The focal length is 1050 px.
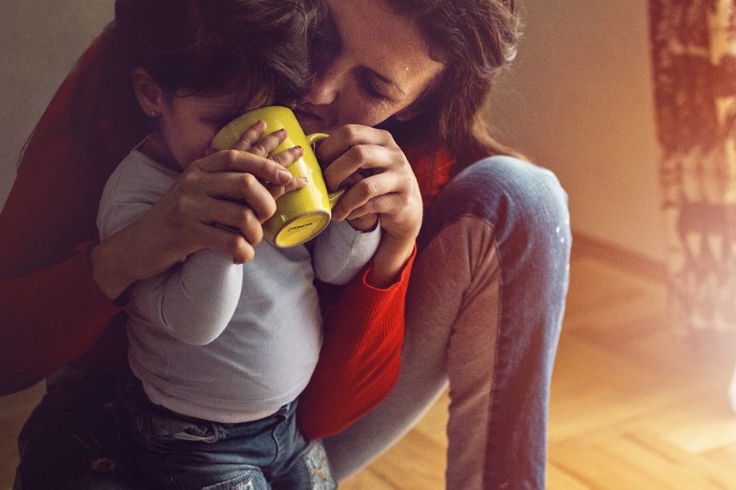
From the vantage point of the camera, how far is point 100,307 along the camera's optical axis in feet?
2.49

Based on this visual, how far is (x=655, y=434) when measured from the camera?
1.38 metres

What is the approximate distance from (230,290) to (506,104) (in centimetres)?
38

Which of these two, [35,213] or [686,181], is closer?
[35,213]

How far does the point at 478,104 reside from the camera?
90 centimetres

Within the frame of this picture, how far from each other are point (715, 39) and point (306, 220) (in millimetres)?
877

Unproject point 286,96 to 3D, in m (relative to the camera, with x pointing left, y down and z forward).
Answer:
(0.06, -0.10, 0.74)

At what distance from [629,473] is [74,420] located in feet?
2.35

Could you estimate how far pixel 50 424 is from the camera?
0.86 metres

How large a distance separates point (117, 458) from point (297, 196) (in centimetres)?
29

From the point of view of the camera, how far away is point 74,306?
2.51 ft

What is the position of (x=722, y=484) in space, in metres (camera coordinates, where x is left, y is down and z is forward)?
(-0.43, 0.29, 1.26)

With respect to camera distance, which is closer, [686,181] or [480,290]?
[480,290]

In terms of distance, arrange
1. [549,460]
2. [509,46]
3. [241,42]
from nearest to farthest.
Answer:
[241,42], [509,46], [549,460]

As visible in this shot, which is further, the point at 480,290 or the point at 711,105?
the point at 711,105

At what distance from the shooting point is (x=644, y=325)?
1654mm

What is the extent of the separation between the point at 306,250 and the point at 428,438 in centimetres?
60

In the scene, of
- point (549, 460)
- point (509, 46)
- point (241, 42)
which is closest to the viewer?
point (241, 42)

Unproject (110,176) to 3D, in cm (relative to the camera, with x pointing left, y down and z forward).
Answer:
(19, -5, 79)

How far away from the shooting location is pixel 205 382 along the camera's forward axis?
31.3 inches

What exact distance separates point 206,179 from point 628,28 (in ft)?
2.61

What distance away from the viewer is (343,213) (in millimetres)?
738

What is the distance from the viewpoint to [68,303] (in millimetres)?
765
